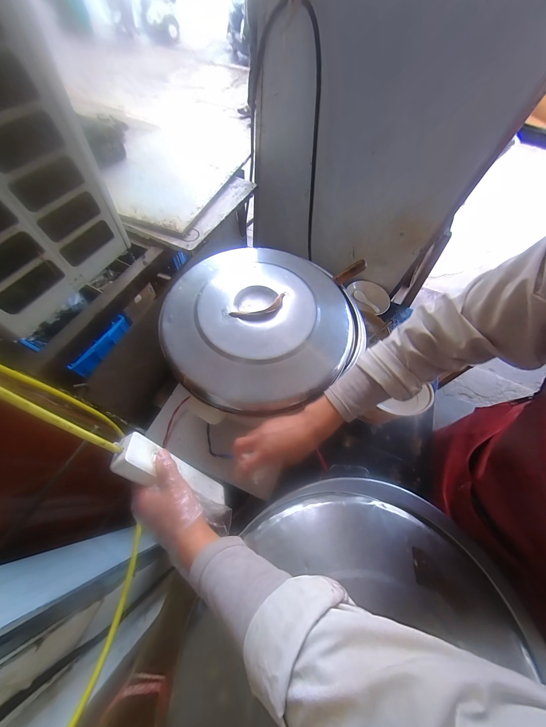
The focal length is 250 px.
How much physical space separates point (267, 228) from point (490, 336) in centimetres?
71.7

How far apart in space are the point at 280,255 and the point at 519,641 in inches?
28.58

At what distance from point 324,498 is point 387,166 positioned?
33.90 inches

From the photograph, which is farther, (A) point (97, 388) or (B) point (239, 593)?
(A) point (97, 388)

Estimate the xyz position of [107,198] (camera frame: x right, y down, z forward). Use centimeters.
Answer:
(-35.7, -35.7, 53.1)

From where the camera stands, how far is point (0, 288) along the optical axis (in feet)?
1.287

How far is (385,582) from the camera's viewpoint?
12.23 inches

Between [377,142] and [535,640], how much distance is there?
96.3 cm

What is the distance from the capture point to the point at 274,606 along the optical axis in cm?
21.7

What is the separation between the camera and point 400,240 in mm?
773

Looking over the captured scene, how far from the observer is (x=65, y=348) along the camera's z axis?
0.475 m

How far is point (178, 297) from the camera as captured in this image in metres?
0.521

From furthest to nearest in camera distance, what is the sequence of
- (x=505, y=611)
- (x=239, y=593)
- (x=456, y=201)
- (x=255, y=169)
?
(x=255, y=169) → (x=456, y=201) → (x=505, y=611) → (x=239, y=593)

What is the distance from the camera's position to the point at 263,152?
0.820 m

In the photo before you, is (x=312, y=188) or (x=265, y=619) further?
(x=312, y=188)

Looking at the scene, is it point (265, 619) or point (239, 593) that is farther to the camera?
point (239, 593)

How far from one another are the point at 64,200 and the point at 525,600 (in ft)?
2.959

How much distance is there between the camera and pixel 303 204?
79.6 centimetres

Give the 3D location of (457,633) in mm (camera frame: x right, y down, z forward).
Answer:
(215, 316, 287)

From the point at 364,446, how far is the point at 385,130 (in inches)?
32.55

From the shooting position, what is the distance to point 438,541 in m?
0.350

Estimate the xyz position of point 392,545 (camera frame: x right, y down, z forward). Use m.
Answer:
(0.165, 0.251, 0.338)

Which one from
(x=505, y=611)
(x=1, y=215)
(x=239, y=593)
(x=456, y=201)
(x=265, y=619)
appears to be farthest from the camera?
(x=456, y=201)
